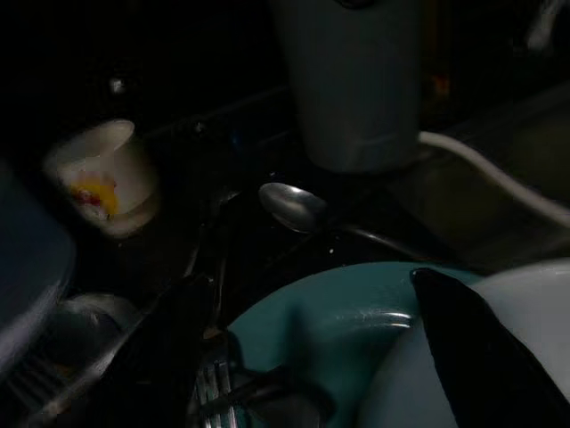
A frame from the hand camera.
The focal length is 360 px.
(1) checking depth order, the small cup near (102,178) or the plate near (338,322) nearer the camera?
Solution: The plate, I think.
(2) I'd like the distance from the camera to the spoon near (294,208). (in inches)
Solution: Its depth is about 11.6 in.
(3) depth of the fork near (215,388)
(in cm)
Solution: 18.2 cm, roughly.
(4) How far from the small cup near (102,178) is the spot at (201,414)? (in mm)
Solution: I'd say 214 mm.
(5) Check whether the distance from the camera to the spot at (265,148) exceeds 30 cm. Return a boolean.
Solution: true
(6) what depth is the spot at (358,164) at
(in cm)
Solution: Depth: 32.6 cm.
